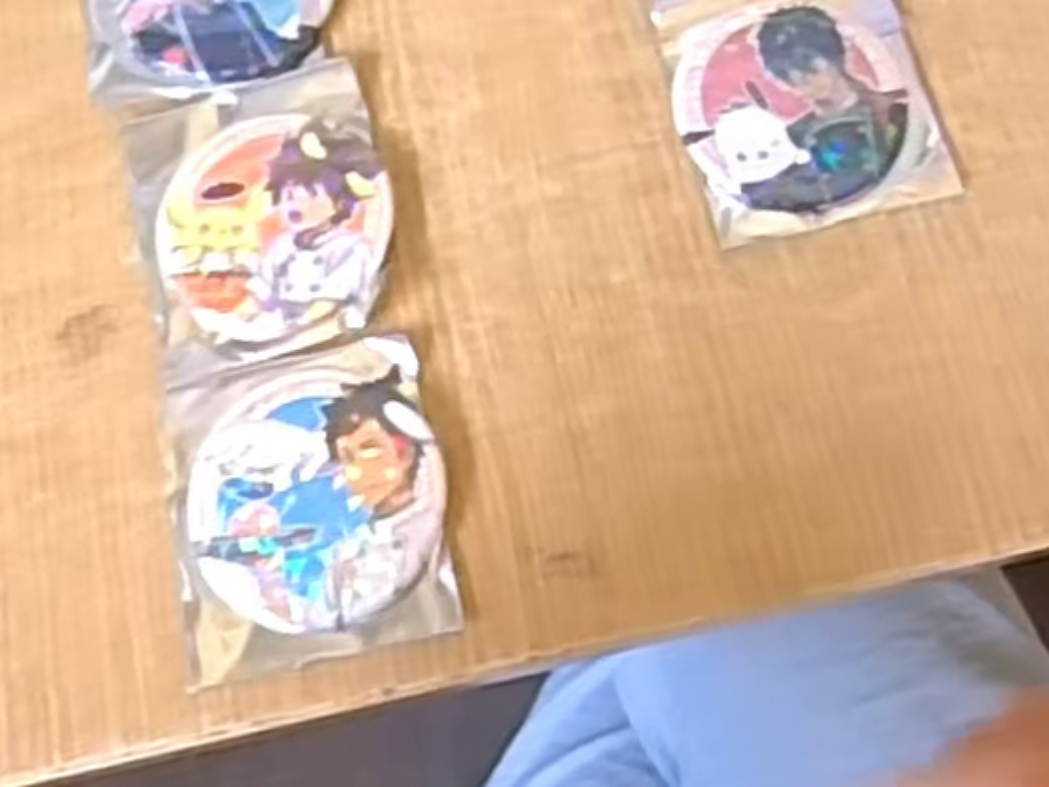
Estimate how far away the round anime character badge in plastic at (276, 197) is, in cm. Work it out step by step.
Opposite edges: (238, 89), (295, 353)
Physical size ~ 7.4 cm
Size in pixels = sqrt((295 - 238)**2 + (353 - 89)**2) = 270 px
Focal length ~ 1360 px
Depth = focal length * physical size / size in pixels = 1360 * 7.4 / 270 = 37.3 cm
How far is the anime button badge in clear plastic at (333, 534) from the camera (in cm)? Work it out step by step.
Opposite edges: (273, 361), (340, 657)
Physical size ~ 7.7 cm
Size in pixels = sqrt((340 - 273)**2 + (657 - 361)**2) = 303 px
Depth = focal length * physical size / size in pixels = 1360 * 7.7 / 303 = 34.6 cm
